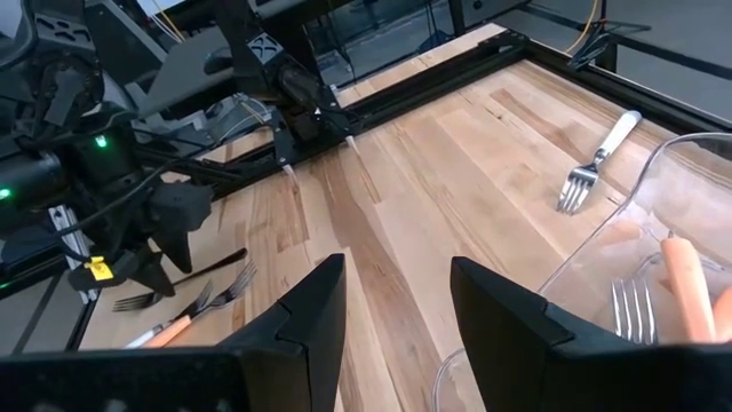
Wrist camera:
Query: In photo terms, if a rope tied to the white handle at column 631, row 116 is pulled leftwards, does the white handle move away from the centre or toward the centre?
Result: toward the centre
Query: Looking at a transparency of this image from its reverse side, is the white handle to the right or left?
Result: left
